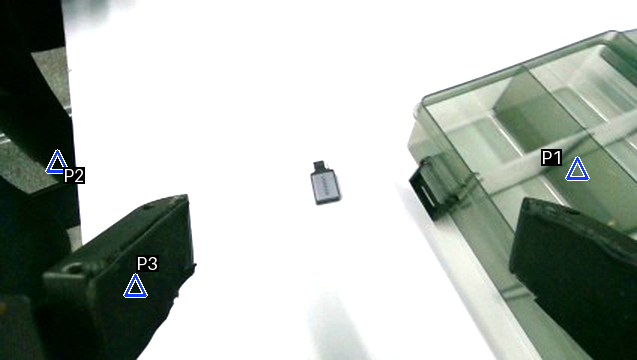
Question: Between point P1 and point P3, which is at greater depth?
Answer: point P1

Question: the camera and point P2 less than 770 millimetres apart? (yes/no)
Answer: Yes.

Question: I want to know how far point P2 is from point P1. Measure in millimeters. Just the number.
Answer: 528

